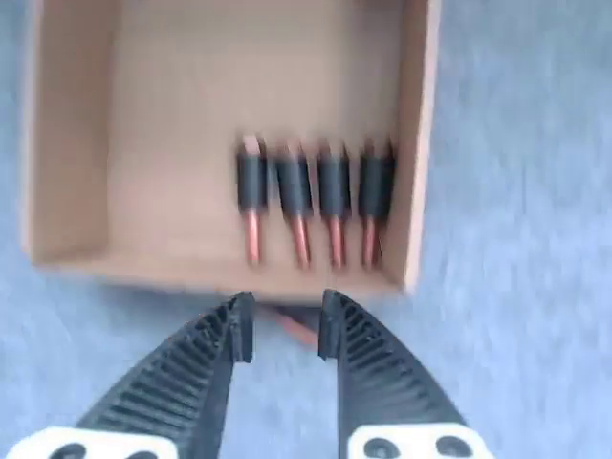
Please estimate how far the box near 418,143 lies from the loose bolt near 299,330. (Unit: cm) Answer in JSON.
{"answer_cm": 13.3}

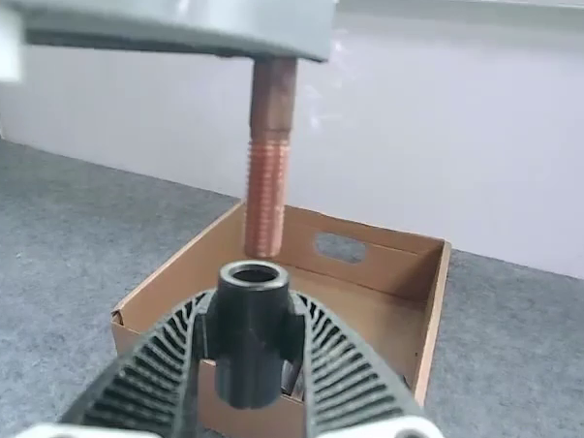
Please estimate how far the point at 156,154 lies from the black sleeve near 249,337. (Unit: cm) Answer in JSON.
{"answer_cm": 52.3}

